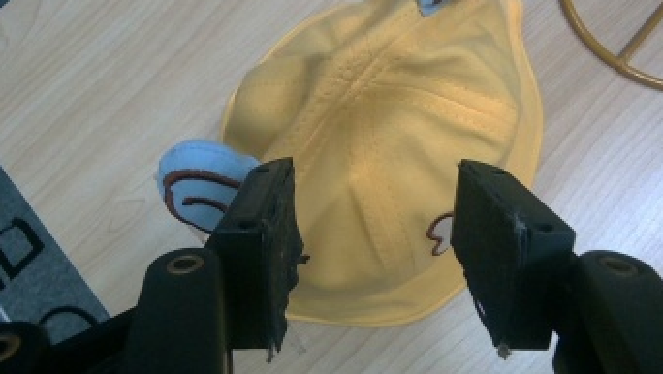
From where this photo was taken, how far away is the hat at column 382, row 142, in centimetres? Close to 16.2 centimetres.
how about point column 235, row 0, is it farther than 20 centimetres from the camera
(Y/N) Y
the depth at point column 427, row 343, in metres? Close to 0.242 metres.
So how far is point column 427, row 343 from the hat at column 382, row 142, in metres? Best guess: 0.139 metres.
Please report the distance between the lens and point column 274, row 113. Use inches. Its depth is about 6.8 inches.
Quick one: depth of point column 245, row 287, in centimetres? I'd say 7.7 centimetres.
